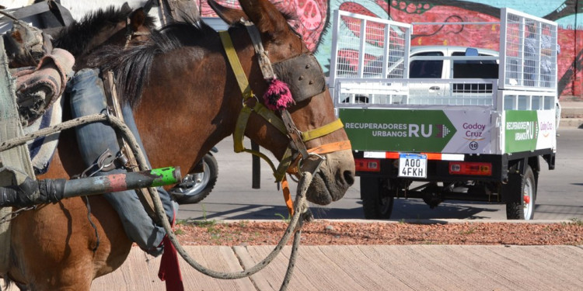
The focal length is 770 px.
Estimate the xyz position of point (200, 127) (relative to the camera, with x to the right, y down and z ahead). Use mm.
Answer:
(-387, -76, 3297)

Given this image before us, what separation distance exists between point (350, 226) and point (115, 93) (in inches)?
207

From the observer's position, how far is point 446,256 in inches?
262

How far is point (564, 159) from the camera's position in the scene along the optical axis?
1598 centimetres

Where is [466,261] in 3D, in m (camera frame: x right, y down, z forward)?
(1.47, 0.98, 6.52)

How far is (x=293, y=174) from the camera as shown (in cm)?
335

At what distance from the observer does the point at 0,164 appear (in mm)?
2898

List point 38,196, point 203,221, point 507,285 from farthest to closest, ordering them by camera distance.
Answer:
1. point 203,221
2. point 507,285
3. point 38,196

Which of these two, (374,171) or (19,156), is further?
(374,171)

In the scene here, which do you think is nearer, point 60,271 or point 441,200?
point 60,271

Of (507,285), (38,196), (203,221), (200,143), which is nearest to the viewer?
(38,196)

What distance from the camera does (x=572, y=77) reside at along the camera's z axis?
94.8 feet

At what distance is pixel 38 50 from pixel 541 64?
7781mm

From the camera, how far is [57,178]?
303cm

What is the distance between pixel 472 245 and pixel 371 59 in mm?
4538

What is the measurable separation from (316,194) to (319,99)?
0.41 metres

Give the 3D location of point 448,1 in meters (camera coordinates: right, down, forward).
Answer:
(5.91, -5.42, 29.09)

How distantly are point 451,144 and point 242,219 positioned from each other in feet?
8.13

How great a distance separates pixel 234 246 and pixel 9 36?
392 cm

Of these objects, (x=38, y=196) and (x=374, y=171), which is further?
(x=374, y=171)

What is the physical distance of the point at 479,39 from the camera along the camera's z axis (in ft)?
94.4

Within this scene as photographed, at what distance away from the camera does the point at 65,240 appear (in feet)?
9.73

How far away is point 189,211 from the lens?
9.92 m
